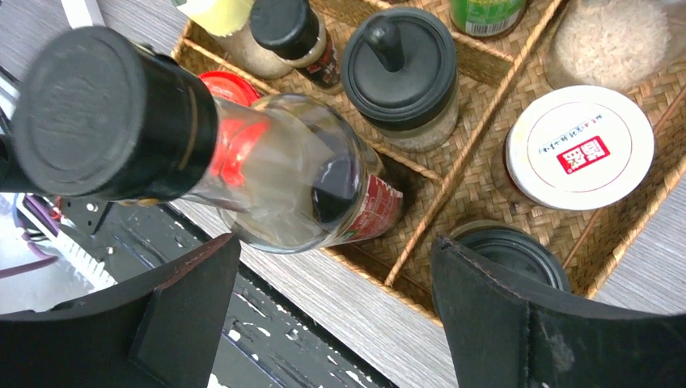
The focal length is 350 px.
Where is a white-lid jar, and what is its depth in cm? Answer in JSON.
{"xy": [579, 143], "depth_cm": 16.8}
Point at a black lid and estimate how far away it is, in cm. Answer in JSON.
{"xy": [399, 65], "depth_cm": 17.5}
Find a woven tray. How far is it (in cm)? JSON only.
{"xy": [589, 238], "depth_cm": 24.0}
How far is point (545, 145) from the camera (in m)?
0.173
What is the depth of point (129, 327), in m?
0.073
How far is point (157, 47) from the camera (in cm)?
38.1
